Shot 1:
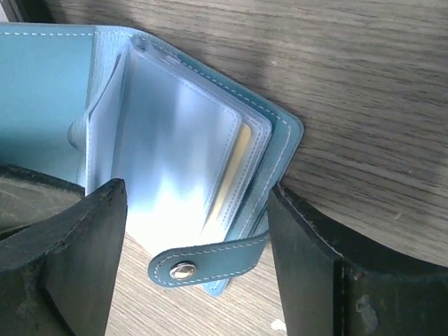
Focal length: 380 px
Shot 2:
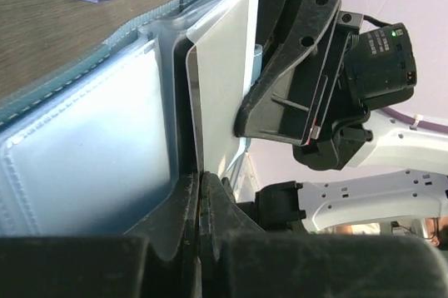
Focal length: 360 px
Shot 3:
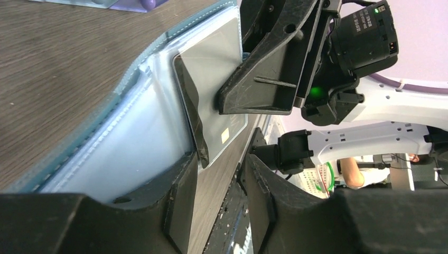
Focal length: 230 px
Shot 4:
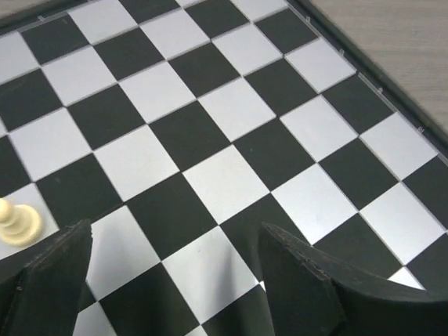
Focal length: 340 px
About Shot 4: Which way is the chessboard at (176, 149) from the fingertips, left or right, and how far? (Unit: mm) 2 millimetres right
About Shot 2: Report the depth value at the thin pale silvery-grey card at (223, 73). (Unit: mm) 145 millimetres
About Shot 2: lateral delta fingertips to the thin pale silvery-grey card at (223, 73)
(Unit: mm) 11 millimetres right
